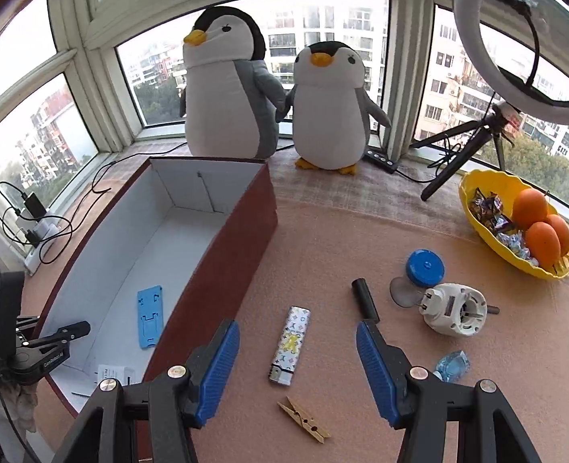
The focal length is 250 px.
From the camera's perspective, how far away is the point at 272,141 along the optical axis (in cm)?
41.2

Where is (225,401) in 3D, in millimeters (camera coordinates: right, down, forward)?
(-61, 166, 200)

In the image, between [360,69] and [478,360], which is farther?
[360,69]

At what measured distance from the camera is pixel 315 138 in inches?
14.36

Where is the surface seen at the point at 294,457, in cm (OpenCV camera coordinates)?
(0.6, 20.7, 15.8)

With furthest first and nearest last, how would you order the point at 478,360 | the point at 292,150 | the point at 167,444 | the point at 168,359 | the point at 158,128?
1. the point at 158,128
2. the point at 292,150
3. the point at 478,360
4. the point at 168,359
5. the point at 167,444

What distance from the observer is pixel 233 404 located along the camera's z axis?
0.198 m

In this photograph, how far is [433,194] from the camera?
0.361 metres

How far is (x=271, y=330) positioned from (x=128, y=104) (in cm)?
69.6

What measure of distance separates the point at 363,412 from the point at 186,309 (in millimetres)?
187

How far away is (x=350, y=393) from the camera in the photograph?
19.5 centimetres

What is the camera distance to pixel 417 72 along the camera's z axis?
293 millimetres

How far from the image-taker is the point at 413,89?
0.314 m

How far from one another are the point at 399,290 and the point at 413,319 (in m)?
0.037

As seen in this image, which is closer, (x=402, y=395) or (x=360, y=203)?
(x=402, y=395)

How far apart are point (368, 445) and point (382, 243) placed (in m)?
0.241

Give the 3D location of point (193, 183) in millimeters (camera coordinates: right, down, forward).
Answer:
(-128, -69, 329)

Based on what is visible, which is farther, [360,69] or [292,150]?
[292,150]

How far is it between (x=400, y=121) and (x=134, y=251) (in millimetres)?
464

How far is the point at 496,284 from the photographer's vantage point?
0.242 meters

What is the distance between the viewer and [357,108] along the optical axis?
317 millimetres

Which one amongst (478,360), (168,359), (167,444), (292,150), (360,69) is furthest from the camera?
(292,150)

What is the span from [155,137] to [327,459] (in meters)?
0.750
